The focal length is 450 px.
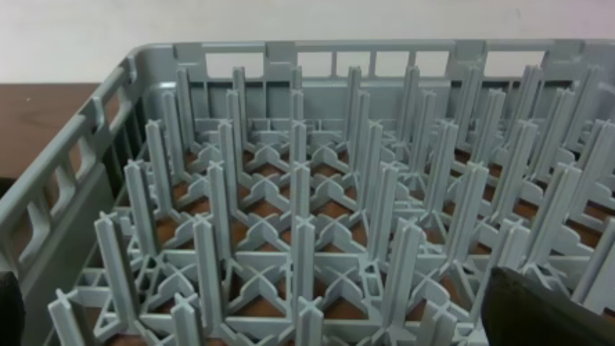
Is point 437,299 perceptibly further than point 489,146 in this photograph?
No

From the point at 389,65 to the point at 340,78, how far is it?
0.065 meters

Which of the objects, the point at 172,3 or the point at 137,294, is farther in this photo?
the point at 172,3

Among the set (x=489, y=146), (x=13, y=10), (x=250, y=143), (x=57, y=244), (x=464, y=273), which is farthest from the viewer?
(x=13, y=10)

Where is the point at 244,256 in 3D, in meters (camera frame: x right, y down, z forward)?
(-0.045, 0.059, 0.319)

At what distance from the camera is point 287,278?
30.1 centimetres

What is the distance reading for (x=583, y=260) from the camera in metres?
0.327

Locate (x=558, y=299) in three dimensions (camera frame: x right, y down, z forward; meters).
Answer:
(0.043, 0.022, 0.084)

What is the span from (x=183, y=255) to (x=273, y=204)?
93 mm

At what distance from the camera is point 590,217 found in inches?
14.37

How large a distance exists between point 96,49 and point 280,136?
30.5cm

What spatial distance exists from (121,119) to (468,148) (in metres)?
0.330

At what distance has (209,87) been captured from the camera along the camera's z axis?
1.538ft

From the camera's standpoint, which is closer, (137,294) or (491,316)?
(491,316)

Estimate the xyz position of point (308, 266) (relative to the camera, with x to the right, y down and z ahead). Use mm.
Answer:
(-1, 51, 251)

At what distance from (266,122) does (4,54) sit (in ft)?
1.302

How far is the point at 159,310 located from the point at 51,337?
64 millimetres

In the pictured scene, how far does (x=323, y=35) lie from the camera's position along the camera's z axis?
571 mm

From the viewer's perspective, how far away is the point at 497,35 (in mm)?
582

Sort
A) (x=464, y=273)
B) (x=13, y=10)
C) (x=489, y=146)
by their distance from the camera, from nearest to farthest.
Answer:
(x=464, y=273) → (x=489, y=146) → (x=13, y=10)

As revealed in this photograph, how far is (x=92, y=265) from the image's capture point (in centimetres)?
30.4

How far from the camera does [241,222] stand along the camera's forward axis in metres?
0.358

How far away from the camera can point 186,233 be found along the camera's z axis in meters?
0.333
